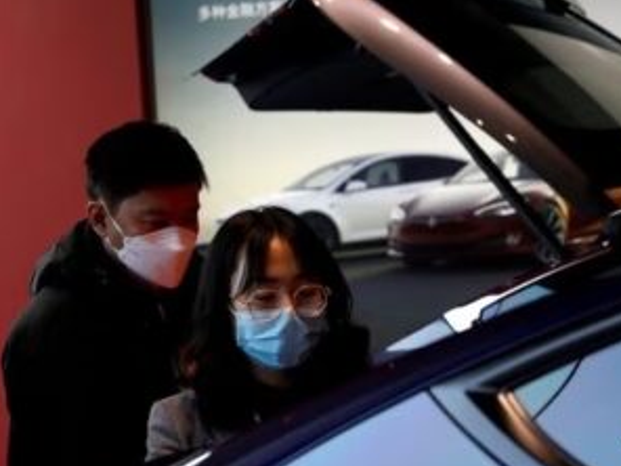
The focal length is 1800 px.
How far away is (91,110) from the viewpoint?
4.91 m

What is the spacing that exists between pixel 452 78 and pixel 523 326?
2.35 ft

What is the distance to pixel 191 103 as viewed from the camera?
486cm

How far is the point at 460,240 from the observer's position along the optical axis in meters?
4.74

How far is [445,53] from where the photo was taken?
7.97ft

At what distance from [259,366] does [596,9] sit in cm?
210

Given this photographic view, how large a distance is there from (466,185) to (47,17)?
1.24 m

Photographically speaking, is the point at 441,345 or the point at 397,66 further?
the point at 397,66

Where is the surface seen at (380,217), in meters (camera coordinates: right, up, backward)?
(0.19, 0.04, -4.78)

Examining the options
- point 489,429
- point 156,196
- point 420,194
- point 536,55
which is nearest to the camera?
point 489,429

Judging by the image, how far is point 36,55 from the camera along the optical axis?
4935mm

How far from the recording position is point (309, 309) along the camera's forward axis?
282 cm

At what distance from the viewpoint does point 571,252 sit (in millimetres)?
2454

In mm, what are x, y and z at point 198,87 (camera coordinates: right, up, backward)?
(-304, 394, -4864)

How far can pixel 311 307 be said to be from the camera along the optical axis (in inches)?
111

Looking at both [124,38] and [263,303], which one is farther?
[124,38]

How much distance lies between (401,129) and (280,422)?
9.60 feet

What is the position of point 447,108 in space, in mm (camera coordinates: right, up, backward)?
(189, 172, -2476)

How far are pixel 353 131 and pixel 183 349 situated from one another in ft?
6.60

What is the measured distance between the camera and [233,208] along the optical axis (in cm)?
487

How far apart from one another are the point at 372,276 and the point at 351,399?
9.79ft

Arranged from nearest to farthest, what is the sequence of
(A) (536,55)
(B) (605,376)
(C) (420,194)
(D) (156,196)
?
(B) (605,376) < (A) (536,55) < (D) (156,196) < (C) (420,194)
